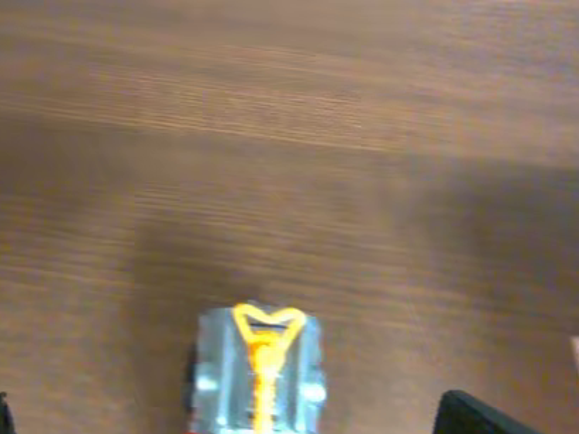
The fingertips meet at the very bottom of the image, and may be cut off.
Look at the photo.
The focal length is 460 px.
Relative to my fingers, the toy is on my right.
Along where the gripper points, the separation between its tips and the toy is 5.8 cm.
